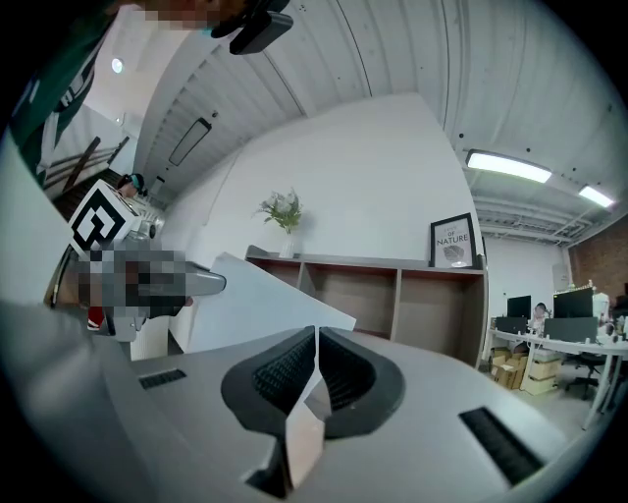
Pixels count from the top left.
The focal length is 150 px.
Q1. What's the camera depth reading for the spot at (203, 166)?
[1] 6.8 feet
[2] 12.5 feet
A1. [1]

Q2. Relative to the camera, is the spot at (282, 120) farther off than the spot at (288, 275)?
[1] No
[2] Yes
A2. [2]

Q3. Does the gap between the lens and the spot at (222, 172) exceed 10 feet?
[1] No
[2] Yes
A3. [1]

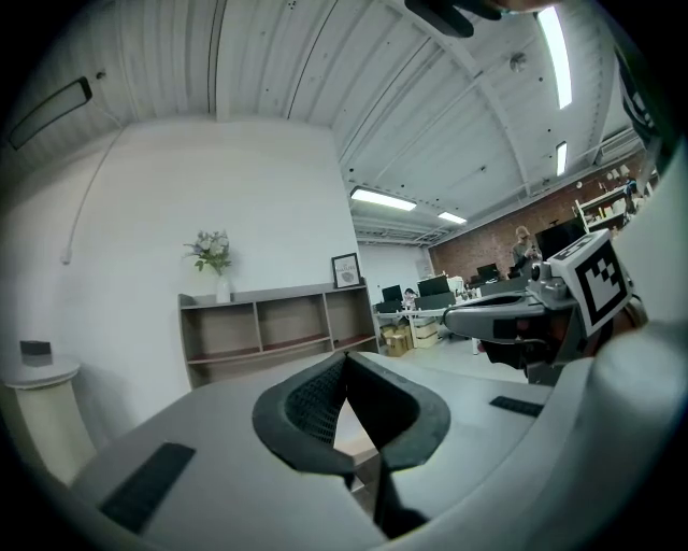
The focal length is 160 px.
Q4. What's the camera depth reading for the low open shelf at (269, 327)?
[1] 4.9 feet
[2] 9.7 feet
[3] 1.2 feet
[4] 2.4 feet
A4. [4]

Q5. Relative to the camera, is the spot at (358, 277) farther off than the spot at (414, 278)?
[1] No
[2] Yes
A5. [1]

Q6. Does the gap between the lens and the spot at (410, 300) exceed 8 feet?
[1] No
[2] Yes
A6. [2]

